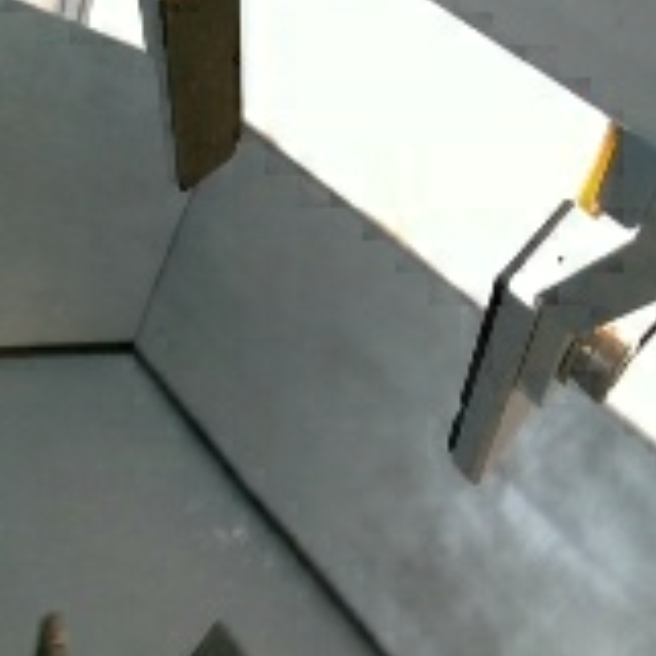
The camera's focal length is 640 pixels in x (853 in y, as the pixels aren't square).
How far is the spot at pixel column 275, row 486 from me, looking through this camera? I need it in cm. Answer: 45.0
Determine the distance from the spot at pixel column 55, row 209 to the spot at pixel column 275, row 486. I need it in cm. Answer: 23.6
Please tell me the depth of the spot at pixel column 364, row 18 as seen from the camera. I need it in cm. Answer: 69.1
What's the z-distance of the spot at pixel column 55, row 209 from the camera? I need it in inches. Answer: 19.3
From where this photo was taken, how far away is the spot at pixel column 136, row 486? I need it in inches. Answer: 16.1
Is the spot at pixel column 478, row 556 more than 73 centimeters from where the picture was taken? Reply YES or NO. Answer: NO
